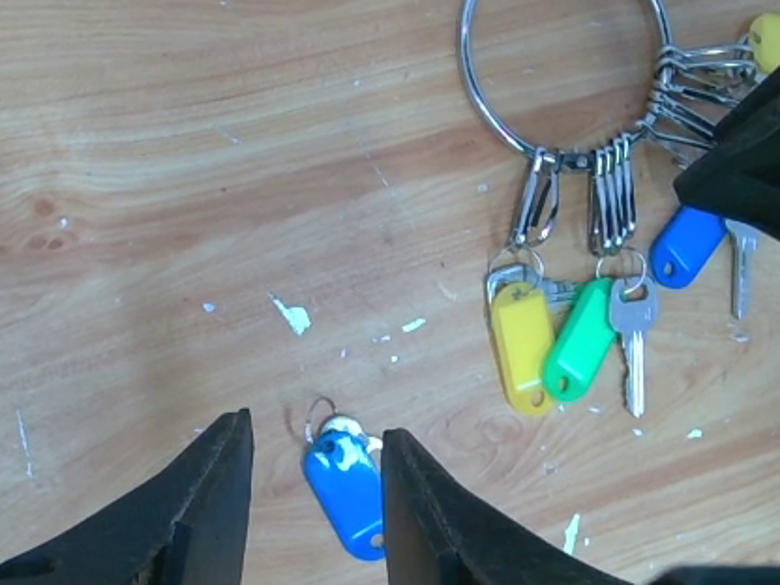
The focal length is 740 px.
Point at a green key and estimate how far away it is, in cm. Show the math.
Pixel: (585, 342)
Edges: (557, 397), (611, 289)
Size in the image = sqrt((611 - 557)^2 + (397 - 289)^2) = 121 px
Physical size: about 4.4 cm
Depth = focal length * physical size / size in the image = 740 * 4.4 / 121 = 26.9 cm
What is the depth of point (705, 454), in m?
0.287
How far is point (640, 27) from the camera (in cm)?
26.7
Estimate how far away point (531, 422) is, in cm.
26.7
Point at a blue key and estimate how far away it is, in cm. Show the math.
Pixel: (338, 464)
Edges: (327, 429), (371, 559)
Size in the image = sqrt((371 - 327)^2 + (559 - 429)^2) = 137 px
Physical size: about 4.9 cm
Depth = focal length * physical size / size in the image = 740 * 4.9 / 137 = 26.5 cm
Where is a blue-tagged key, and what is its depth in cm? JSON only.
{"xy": [692, 233], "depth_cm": 27.4}
